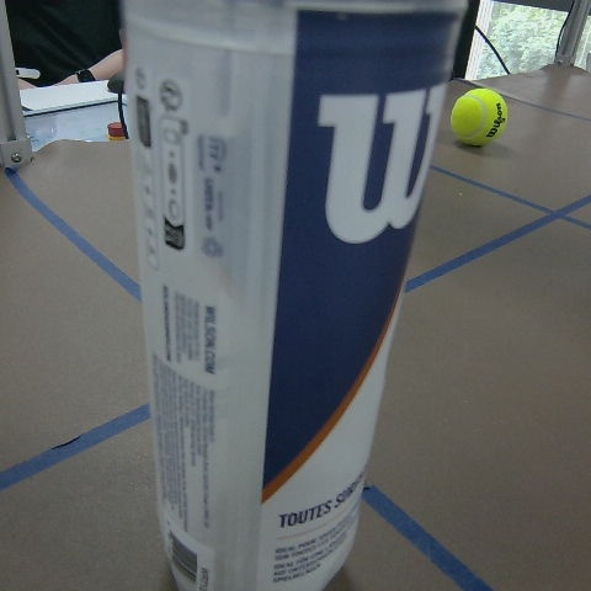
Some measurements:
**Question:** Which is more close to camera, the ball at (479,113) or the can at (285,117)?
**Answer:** the can

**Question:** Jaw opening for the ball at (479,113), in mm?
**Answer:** 66mm

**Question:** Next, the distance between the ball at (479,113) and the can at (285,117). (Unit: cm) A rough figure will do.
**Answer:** 66cm

